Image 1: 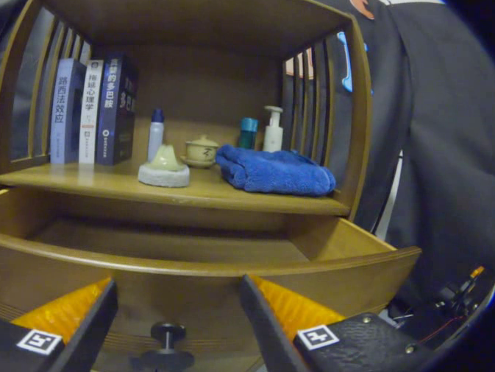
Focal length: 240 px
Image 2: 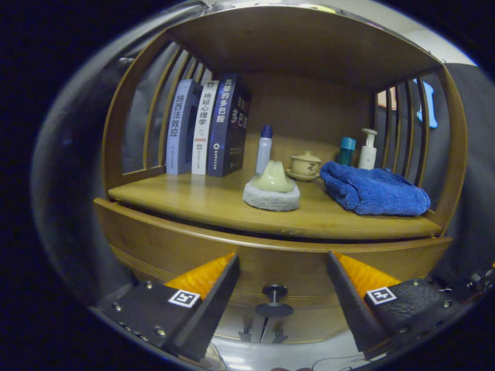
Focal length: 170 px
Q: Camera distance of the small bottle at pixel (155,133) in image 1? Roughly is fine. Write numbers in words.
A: Nineteen inches.
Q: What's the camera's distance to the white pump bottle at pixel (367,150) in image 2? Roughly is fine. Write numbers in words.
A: Fourteen inches.
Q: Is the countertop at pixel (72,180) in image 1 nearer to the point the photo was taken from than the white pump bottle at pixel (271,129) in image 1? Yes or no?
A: Yes.
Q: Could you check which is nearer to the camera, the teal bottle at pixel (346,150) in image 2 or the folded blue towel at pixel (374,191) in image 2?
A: The folded blue towel.
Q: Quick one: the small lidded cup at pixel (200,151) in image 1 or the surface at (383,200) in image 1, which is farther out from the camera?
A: The surface at (383,200) in image 1.
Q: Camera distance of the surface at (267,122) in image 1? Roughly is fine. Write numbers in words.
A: Twenty-six inches.
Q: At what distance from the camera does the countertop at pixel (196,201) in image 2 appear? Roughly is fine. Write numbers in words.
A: Nine inches.
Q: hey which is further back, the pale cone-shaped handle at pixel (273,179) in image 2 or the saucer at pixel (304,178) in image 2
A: The saucer.
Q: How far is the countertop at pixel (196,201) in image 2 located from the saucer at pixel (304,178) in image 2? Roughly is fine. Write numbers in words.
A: Ten inches.
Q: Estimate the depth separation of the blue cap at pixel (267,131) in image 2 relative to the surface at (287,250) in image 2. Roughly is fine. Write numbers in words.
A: Eleven inches.
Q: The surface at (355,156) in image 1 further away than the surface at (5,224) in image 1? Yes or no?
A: Yes.
